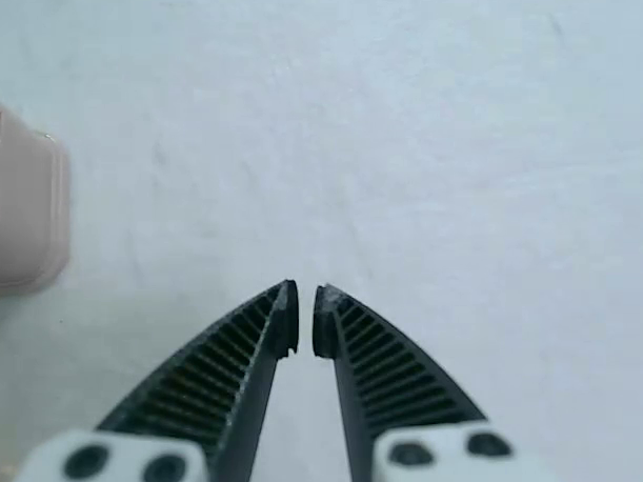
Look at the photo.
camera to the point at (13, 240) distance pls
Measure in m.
Approximately 0.169 m.
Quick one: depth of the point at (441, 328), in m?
Approximately 0.195 m.
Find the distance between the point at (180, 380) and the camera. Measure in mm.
Approximately 94 mm.
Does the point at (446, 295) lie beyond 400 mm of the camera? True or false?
False.
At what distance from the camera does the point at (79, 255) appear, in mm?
Approximately 199 mm.
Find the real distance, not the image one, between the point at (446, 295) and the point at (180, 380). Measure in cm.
Approximately 13.1 cm.
